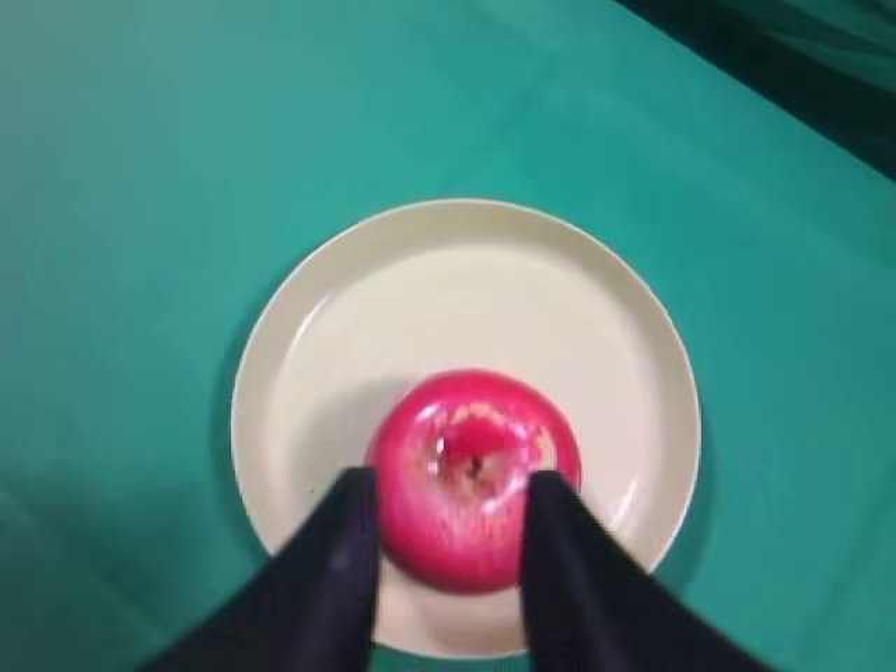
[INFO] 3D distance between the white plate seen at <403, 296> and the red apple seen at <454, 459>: 10.1 cm
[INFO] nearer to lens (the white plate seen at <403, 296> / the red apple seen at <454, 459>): the red apple
